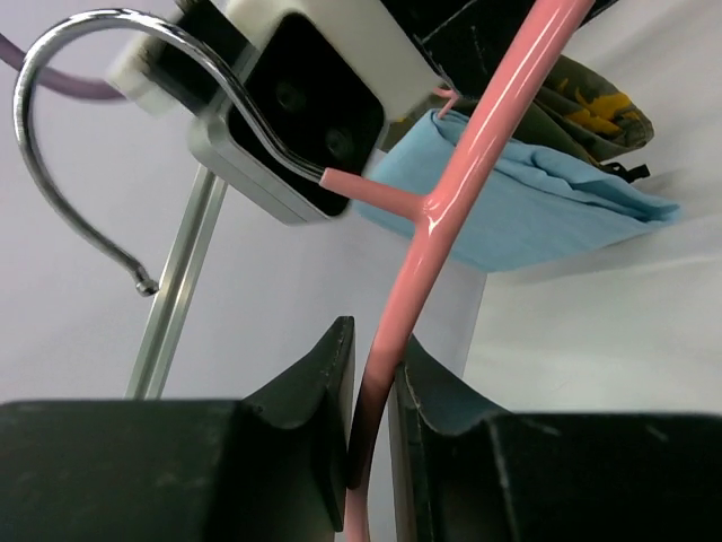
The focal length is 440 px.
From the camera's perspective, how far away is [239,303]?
740 mm

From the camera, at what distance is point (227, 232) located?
0.743 metres

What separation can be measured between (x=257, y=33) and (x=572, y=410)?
1.860 ft

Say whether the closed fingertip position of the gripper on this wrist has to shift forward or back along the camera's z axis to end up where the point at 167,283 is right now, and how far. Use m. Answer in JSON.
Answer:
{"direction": "forward", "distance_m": 0.268}

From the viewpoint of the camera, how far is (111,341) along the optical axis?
66.9 centimetres

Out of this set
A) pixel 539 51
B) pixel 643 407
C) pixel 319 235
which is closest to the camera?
pixel 539 51

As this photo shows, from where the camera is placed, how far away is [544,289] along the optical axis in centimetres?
66.4

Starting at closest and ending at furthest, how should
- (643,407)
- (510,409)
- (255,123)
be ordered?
(255,123)
(643,407)
(510,409)

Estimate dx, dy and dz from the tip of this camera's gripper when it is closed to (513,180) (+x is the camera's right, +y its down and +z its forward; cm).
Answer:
(12.8, -10.0, 23.8)

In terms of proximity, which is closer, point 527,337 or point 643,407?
point 643,407

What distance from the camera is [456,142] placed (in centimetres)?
37.9

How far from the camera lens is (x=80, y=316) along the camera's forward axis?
657 millimetres

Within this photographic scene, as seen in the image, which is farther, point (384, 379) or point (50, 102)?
point (50, 102)

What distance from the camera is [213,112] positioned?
10.8cm

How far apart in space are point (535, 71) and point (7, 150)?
0.806 meters

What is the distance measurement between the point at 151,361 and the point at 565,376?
0.489 meters

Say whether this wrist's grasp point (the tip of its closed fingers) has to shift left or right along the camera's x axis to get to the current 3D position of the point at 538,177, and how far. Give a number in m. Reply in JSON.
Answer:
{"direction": "right", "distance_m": 0.148}

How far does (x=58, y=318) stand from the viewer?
647 mm

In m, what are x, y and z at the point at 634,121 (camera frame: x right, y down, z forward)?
(0.292, -0.164, 0.475)

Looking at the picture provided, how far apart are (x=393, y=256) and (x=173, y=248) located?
0.469m

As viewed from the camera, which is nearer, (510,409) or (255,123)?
(255,123)

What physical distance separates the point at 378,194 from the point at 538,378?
23.39 inches

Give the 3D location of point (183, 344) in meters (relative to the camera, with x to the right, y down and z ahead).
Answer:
(-0.296, 0.118, 0.708)

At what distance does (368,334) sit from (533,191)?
1.551ft

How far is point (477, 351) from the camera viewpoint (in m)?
0.791

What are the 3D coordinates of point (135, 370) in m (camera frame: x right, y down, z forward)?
(-0.215, 0.092, 0.407)

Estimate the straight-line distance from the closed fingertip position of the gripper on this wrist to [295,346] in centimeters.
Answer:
63.4
